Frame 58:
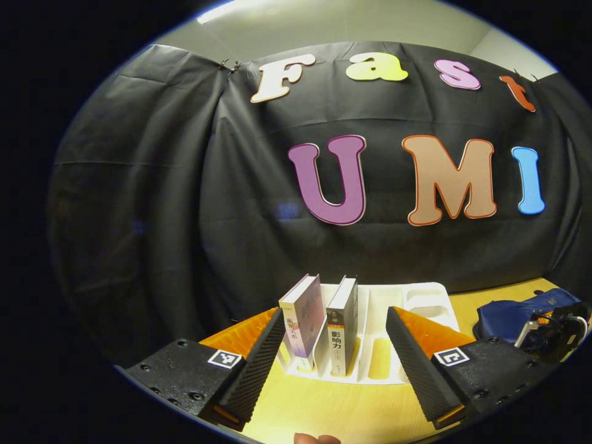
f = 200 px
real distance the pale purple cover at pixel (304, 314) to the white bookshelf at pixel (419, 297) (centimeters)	25.8
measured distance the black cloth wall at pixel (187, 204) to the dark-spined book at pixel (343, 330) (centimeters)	61.8
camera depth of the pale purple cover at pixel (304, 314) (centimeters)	35.6
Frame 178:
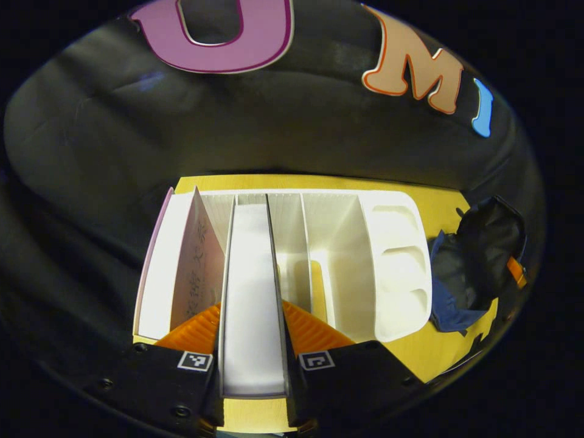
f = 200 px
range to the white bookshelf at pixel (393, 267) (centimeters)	23.8
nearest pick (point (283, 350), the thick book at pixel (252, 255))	point (283, 350)
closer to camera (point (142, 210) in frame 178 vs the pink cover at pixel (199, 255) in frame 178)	pink cover at pixel (199, 255) in frame 178
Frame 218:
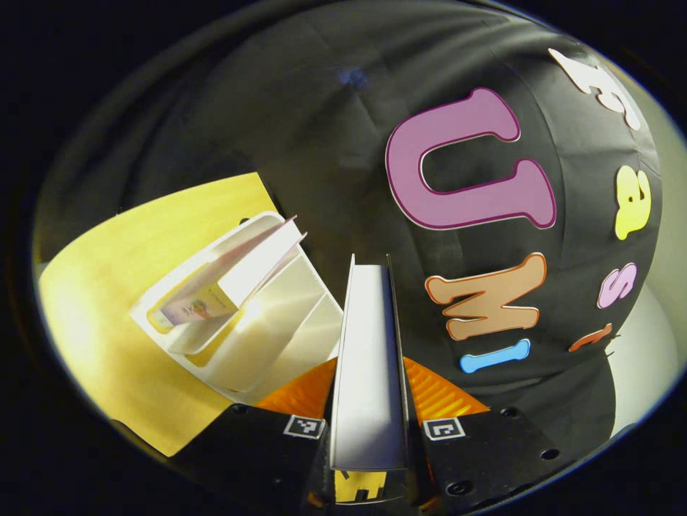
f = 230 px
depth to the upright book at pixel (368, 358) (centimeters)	11.4
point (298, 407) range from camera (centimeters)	8.0
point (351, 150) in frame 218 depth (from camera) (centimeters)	41.2
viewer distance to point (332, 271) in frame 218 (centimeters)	60.5
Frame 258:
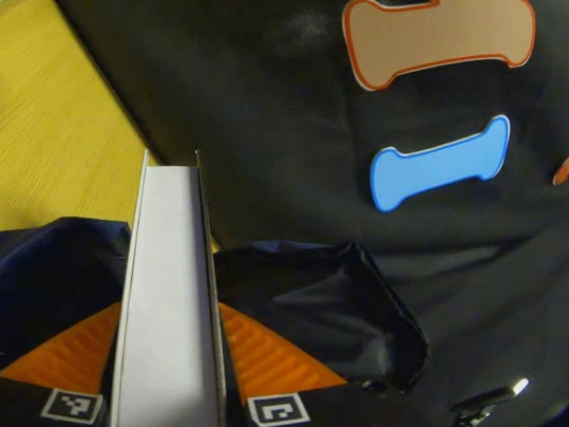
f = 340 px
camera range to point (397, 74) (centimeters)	37.5
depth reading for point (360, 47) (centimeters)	34.0
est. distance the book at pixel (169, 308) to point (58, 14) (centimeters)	41.5
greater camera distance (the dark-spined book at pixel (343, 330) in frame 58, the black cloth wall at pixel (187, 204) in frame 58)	black cloth wall
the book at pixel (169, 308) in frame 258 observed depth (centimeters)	11.6
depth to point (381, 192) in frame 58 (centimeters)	54.9
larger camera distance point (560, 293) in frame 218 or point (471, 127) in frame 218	point (560, 293) in frame 218
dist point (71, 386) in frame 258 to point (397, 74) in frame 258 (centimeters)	44.0
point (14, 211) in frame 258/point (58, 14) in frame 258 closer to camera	point (14, 211) in frame 258
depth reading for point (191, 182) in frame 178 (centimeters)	47.8
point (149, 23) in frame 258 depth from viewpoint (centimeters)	29.7
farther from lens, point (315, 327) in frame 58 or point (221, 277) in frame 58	point (221, 277) in frame 58
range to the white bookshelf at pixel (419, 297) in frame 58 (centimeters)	34.9
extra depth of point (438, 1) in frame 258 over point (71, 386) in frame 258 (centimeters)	21.1
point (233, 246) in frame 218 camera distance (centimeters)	28.2
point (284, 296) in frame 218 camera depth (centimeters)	39.2
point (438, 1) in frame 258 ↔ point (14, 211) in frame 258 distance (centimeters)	49.1
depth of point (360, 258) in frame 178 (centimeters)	26.2
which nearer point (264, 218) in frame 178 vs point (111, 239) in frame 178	point (264, 218) in frame 178
